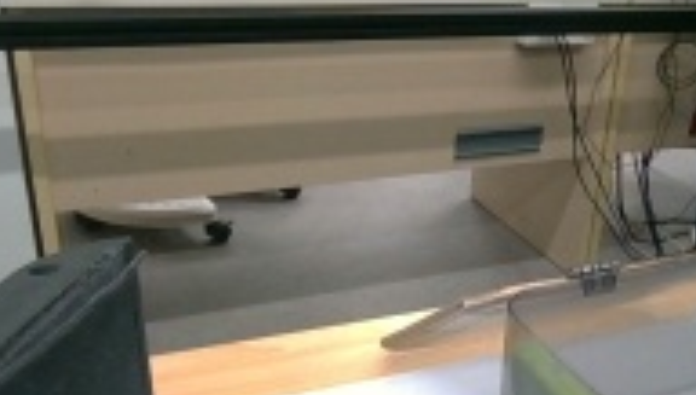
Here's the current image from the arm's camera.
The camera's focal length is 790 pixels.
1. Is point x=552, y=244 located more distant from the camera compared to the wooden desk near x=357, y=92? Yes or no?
Yes
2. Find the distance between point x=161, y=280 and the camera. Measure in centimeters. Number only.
189.2
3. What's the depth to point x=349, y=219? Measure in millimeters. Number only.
2230
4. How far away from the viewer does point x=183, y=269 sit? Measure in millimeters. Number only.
1944
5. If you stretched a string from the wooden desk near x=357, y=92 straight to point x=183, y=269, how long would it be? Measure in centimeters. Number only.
69.3
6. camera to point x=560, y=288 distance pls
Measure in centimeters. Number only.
37.4
